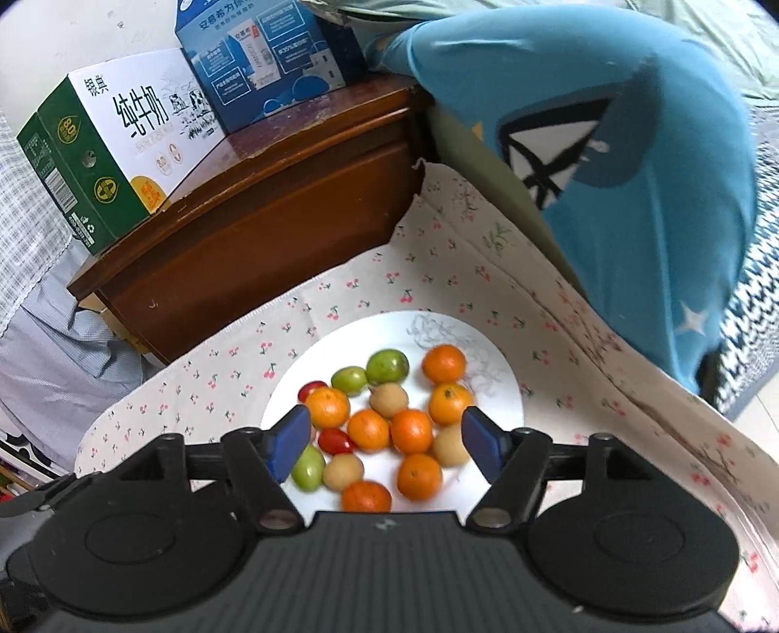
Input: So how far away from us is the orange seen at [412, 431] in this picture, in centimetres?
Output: 22.4 cm
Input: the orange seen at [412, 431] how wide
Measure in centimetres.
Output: 2.8 cm
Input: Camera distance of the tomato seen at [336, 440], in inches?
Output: 9.7 in
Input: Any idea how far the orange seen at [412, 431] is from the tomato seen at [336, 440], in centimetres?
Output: 5.9 cm
